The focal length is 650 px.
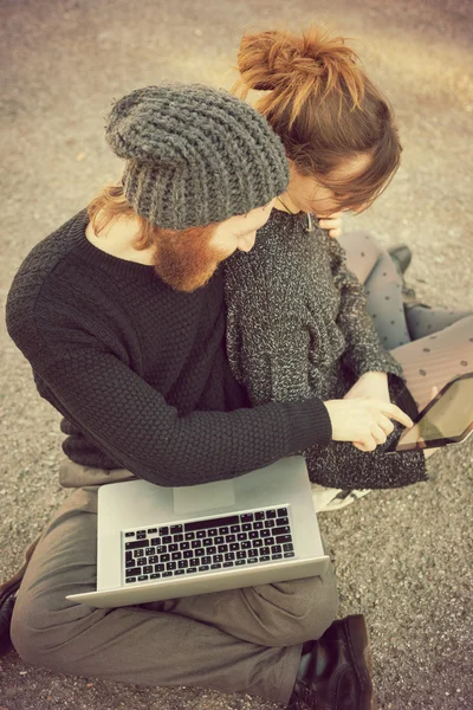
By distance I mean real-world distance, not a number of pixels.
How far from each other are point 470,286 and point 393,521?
981 millimetres

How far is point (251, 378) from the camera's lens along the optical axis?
58.5 inches

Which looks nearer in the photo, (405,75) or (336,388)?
(336,388)

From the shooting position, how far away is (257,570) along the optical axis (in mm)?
1329

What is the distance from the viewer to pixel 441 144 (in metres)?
2.80

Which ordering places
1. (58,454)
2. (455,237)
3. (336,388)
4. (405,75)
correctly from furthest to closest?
1. (405,75)
2. (455,237)
3. (58,454)
4. (336,388)

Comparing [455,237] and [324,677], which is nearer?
[324,677]

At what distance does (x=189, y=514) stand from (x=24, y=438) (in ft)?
2.76

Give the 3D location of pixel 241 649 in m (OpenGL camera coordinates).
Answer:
(0.01, -0.68, -1.51)

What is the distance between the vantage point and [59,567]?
1491 millimetres

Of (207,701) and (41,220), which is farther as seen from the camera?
(41,220)

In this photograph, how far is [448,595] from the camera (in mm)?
1723

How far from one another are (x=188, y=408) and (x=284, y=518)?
1.05ft

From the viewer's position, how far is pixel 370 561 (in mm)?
1794

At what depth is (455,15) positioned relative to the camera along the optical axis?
10.8 ft

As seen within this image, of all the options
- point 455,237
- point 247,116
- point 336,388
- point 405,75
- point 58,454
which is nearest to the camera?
point 247,116

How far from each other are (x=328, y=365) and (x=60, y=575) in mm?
792

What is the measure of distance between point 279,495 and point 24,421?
1.02 m

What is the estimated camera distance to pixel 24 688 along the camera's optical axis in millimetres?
1612

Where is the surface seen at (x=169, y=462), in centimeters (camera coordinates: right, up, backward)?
(-13, -21, -129)

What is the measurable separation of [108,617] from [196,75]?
8.03 ft

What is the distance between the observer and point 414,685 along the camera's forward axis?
1.59 metres

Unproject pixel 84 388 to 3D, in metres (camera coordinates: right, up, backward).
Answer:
(-0.28, -0.06, -1.21)
